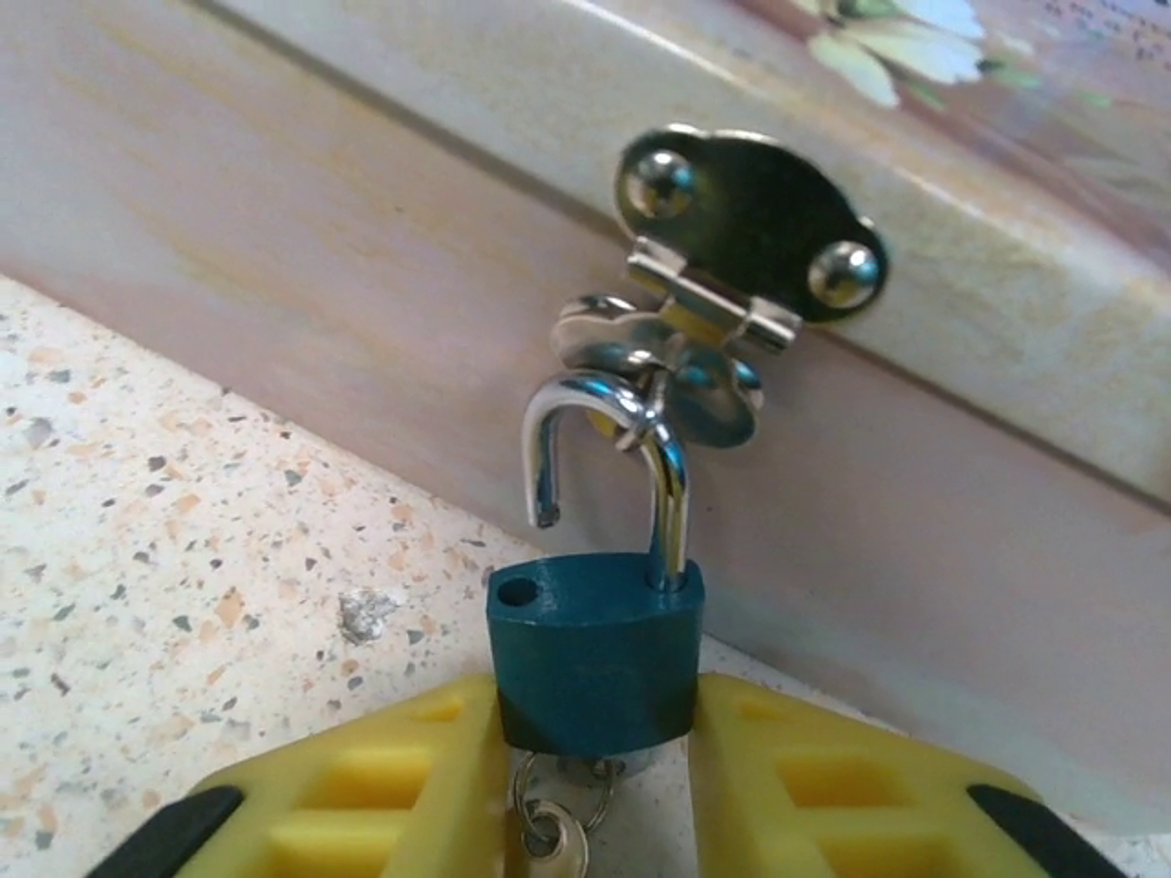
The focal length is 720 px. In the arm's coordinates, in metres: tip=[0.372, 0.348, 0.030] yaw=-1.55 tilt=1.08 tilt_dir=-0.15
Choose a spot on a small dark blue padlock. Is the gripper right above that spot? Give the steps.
Small dark blue padlock: at (590, 650)
Going straight down, the gripper lands at: (598, 712)
Gap right in the picture: about -0.006 m
Gap up in the picture: about 0.003 m
Picture right, in the arm's axes = (cos(yaw), sin(yaw)) = (cos(-1.55), sin(-1.55)) = (0.021, -1.000)
Picture up, in the arm's axes = (-sin(yaw), cos(yaw)) = (1.000, 0.021)
Move = gap right * picture right + gap up * picture up = -0.006 * (0.021, -1.000) + 0.003 * (1.000, 0.021) = (0.003, 0.006) m
Goal = tip + move = (0.372, 0.348) + (0.003, 0.006) = (0.375, 0.354) m
Length of the move = sqrt(0.003^2 + 0.006^2) = 0.007 m
Lined up (within 0.02 m)? 0.007 < 0.02, so yes
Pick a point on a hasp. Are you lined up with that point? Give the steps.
Hasp: at (741, 227)
Going straight down, the gripper lands at: (598, 712)
Gap right in the picture: about -0.005 m (as if seen from straight overhead; perspective puts the point's pixel right of the landing spot)
Gap up in the picture: about 0.025 m
Picture right, in the arm's axes = (cos(yaw), sin(yaw)) = (cos(-1.55), sin(-1.55)) = (0.021, -1.000)
Picture up, in the arm's axes = (-sin(yaw), cos(yaw)) = (1.000, 0.021)
Move = gap right * picture right + gap up * picture up = -0.005 * (0.021, -1.000) + 0.025 * (1.000, 0.021) = (0.025, 0.006) m
Goal = tip + move = (0.372, 0.348) + (0.025, 0.006) = (0.397, 0.354) m
Length of the move = sqrt(0.025^2 + 0.006^2) = 0.026 m
Lined up (within 0.02 m)? 0.026 >= 0.02, so no
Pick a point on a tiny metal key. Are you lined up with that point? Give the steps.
Tiny metal key: at (555, 844)
Going straight down, the gripper lands at: (598, 712)
Gap right in the picture: about -0.001 m
Gap up in the picture: about -0.014 m
Picture right, in the arm's axes = (cos(yaw), sin(yaw)) = (cos(-1.55), sin(-1.55)) = (0.021, -1.000)
Picture up, in the arm's axes = (-sin(yaw), cos(yaw)) = (1.000, 0.021)
Move = gap right * picture right + gap up * picture up = -0.001 * (0.021, -1.000) + (-0.014) * (1.000, 0.021) = (-0.014, 0.001) m
Goal = tip + move = (0.372, 0.348) + (-0.014, 0.001) = (0.358, 0.349) m
Length of the move = sqrt((-0.014)^2 + 0.001^2) = 0.014 m
Lined up (within 0.02 m)? 0.014 < 0.02, so yes
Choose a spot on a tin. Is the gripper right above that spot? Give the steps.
Tin: at (330, 220)
Going straight down, the gripper lands at: (598, 712)
Gap right in the picture: about -0.041 m
Gap up in the picture: about 0.042 m
Picture right, in the arm's axes = (cos(yaw), sin(yaw)) = (cos(-1.55), sin(-1.55)) = (0.021, -1.000)
Picture up, in the arm's axes = (-sin(yaw), cos(yaw)) = (1.000, 0.021)
Move = gap right * picture right + gap up * picture up = -0.041 * (0.021, -1.000) + 0.042 * (1.000, 0.021) = (0.041, 0.042) m
Goal = tip + move = (0.372, 0.348) + (0.041, 0.042) = (0.413, 0.390) m
Length of the move = sqrt(0.041^2 + 0.042^2) = 0.059 m
Lined up (within 0.02 m)? 0.059 >= 0.02, so no
